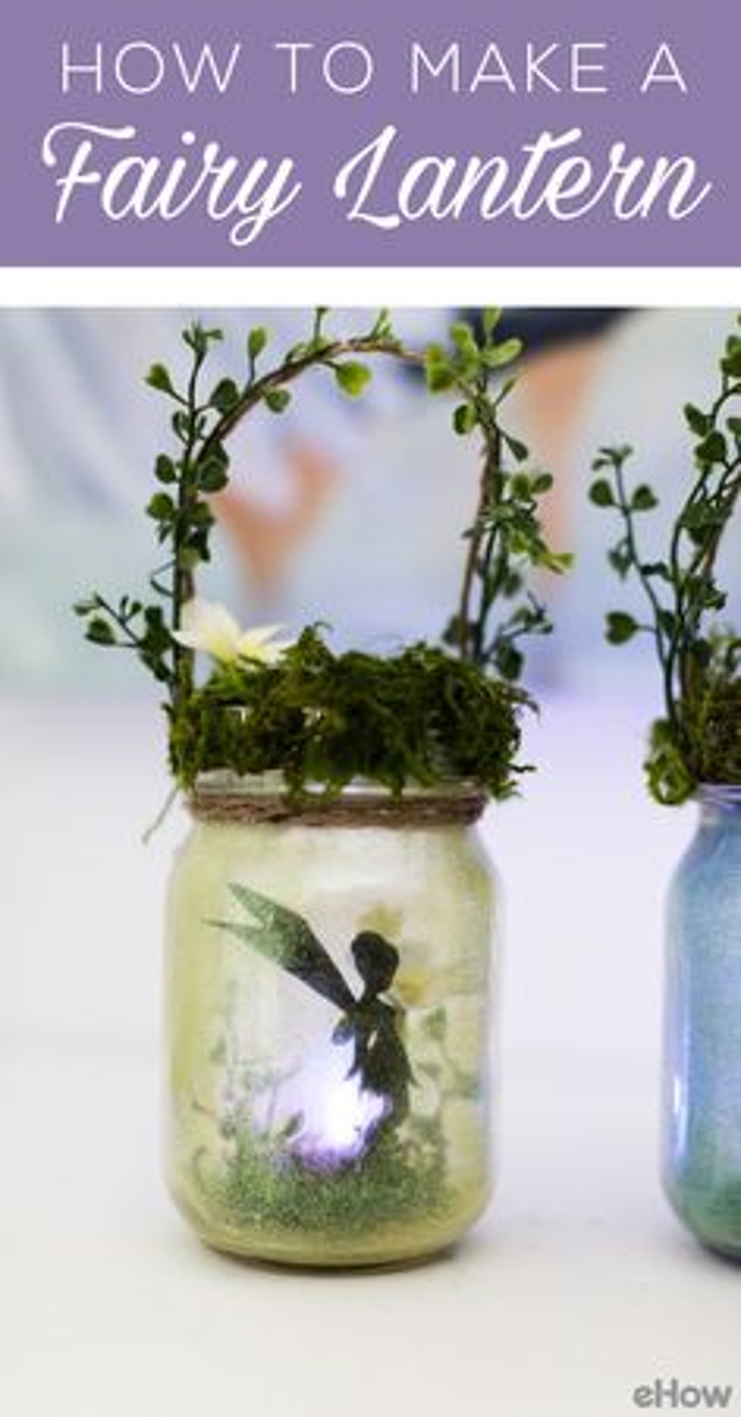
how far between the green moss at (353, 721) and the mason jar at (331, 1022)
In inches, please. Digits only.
2.9
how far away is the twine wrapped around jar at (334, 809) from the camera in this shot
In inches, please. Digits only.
30.6
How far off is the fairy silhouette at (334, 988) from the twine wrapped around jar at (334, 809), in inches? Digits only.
1.7
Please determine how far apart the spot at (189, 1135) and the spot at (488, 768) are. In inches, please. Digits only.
4.7
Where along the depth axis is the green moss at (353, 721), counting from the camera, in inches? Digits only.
30.1
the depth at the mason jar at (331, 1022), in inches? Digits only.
30.3
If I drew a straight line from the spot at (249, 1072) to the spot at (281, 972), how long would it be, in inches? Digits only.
1.0
